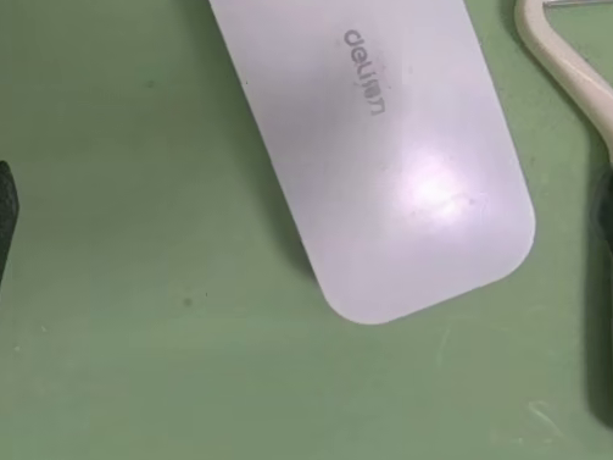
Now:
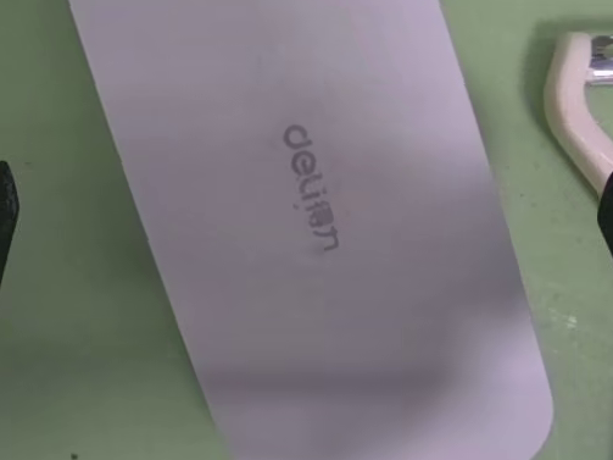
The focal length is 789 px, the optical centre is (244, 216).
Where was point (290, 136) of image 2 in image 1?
[349, 37]
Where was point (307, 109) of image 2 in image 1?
[359, 20]
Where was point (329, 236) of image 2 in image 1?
[378, 105]
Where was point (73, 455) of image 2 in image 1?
[189, 299]
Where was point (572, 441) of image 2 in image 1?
[551, 265]
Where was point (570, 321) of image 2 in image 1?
[544, 177]
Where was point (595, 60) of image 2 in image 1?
out of view
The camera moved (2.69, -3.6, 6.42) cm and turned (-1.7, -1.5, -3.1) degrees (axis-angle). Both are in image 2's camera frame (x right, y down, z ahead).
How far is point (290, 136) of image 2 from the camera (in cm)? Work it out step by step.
Same point in image 1: (349, 37)
Lens distortion: small
Corrected for the turn = (349, 37) rotated by (1.7, 1.5, 3.1) degrees = (381, 18)
Disparity in y = 18 - 136 = -118 px
Pixels from centre = 18 - 216 = -198 px
Depth = (focal length · move down - pixels from centre · move ahead) / disparity = (789 · (-3.6) - (-198) · 6.42) / (-118) = (-2840.4 - (-1271.16)) / (-118) = -1569.24 / (-118) = 13.3 cm
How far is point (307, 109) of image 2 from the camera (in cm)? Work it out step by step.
Same point in image 1: (359, 20)
Lens distortion: small
Corrected for the turn = (359, 20) rotated by (1.7, 1.5, 3.1) degrees = (392, 1)
Disparity in y = 1 - 109 = -108 px
Pixels from centre = 1 - 216 = -215 px
Depth = (focal length · move down - pixels from centre · move ahead) / disparity = (789 · (-3.6) - (-215) · 6.42) / (-108) = (-2840.4 - (-1380.3)) / (-108) = -1460.1 / (-108) = 13.5 cm
